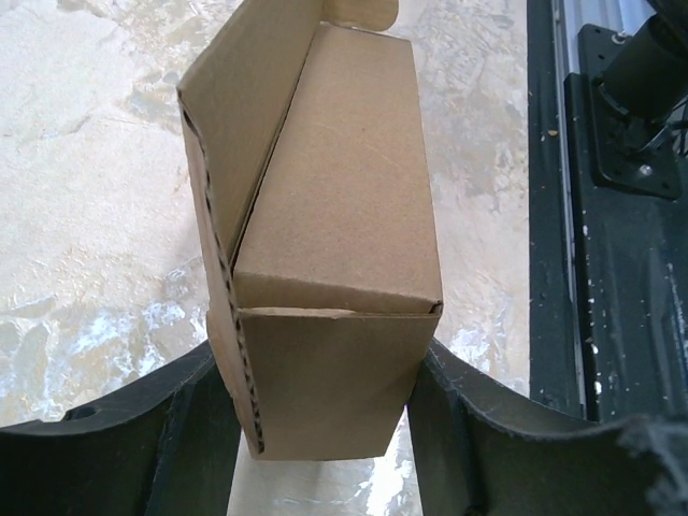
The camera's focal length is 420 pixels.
Looking through the camera, point x=210, y=186 is about 7.3 cm away.
Looking through the camera, point x=66, y=161 is about 25.6 cm away.
Looking through the camera, point x=294, y=295 is about 9.5 cm away.
Looking through the camera, point x=144, y=266 is about 23.6 cm away.
